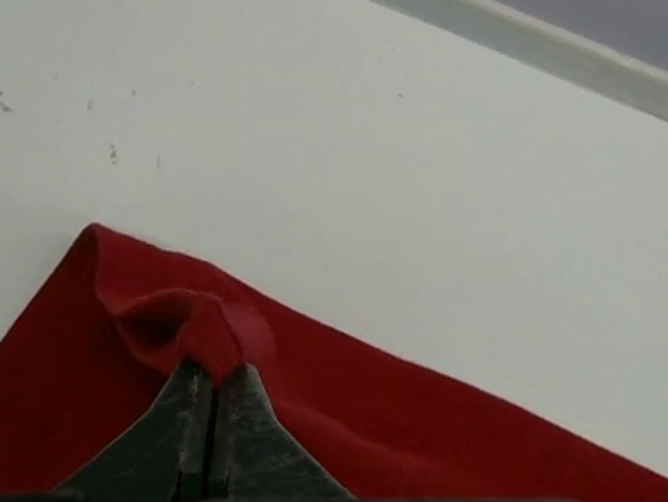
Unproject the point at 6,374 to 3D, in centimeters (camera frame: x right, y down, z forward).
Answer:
(-12.1, 4.5, 24.8)

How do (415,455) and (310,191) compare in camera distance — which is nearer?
(415,455)

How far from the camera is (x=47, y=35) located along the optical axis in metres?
0.32

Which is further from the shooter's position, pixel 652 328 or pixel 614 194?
pixel 614 194

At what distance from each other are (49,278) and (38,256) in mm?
12

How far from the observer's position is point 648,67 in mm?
423

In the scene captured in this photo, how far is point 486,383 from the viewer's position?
1.019 feet

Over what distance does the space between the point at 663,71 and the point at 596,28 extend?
0.160 ft

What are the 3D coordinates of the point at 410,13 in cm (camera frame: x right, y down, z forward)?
(3.9, -12.4, 38.8)

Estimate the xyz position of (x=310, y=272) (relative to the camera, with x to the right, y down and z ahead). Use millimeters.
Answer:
(-11, 10, 307)

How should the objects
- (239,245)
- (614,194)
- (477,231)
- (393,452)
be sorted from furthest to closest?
(614,194) > (477,231) > (239,245) > (393,452)

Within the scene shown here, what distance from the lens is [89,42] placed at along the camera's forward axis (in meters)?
0.32

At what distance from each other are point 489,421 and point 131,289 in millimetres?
156

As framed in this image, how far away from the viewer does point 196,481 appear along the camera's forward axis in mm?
84

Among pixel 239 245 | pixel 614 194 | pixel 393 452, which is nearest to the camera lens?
pixel 393 452

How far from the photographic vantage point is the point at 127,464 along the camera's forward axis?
8.7 centimetres

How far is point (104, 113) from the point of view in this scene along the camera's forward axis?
1.011 feet

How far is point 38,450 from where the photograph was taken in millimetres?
241

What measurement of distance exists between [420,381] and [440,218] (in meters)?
0.08

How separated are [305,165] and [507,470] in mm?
157

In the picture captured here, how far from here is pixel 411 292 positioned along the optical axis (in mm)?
318

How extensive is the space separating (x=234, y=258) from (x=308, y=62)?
0.11 meters

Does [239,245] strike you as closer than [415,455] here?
No
